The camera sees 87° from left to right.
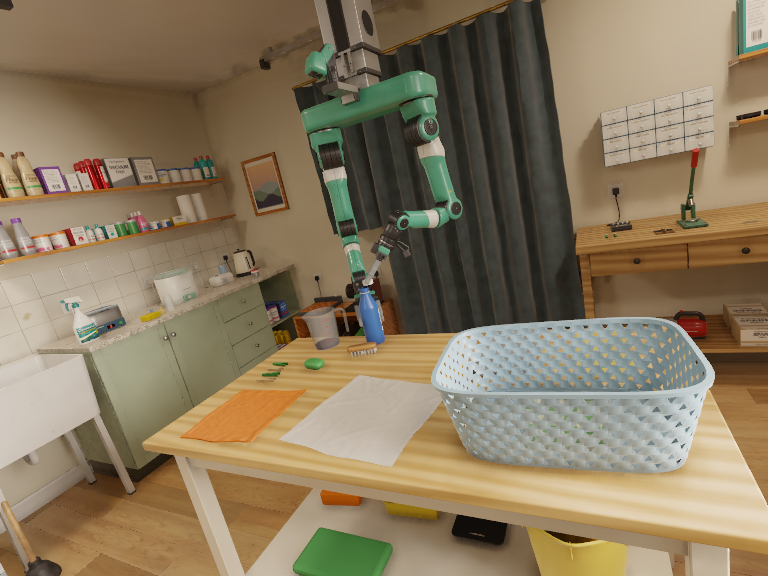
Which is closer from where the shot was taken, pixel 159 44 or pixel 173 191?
pixel 159 44

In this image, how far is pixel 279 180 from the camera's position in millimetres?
3481

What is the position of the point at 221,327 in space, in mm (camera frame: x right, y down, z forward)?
(-1181, 287, 2959)

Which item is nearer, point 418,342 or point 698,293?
point 418,342

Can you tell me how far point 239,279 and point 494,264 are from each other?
210.1 centimetres

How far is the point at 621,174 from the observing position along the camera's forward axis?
8.032ft

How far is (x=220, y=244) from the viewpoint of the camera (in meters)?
3.71

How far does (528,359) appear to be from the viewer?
99.3 cm

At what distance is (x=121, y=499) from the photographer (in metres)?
2.30

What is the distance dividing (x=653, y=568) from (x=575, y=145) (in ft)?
7.22

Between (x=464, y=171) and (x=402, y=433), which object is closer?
(x=402, y=433)

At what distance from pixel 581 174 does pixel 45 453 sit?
3.68 m

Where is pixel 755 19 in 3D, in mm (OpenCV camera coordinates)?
(1738, -1256, 1904)

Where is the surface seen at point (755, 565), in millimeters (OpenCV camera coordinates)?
(1151, 860, 1261)

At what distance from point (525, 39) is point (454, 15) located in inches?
21.63

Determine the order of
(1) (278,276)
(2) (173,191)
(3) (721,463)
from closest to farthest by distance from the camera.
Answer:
(3) (721,463) → (2) (173,191) → (1) (278,276)

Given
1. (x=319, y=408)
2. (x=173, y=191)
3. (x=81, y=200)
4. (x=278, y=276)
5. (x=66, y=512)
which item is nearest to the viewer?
(x=319, y=408)

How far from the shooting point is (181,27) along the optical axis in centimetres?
238.5

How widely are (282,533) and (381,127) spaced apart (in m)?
2.48

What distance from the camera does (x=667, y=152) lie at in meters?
2.20

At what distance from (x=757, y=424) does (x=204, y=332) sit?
310.4 cm

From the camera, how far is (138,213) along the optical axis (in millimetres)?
2900

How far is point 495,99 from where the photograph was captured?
242.9 cm
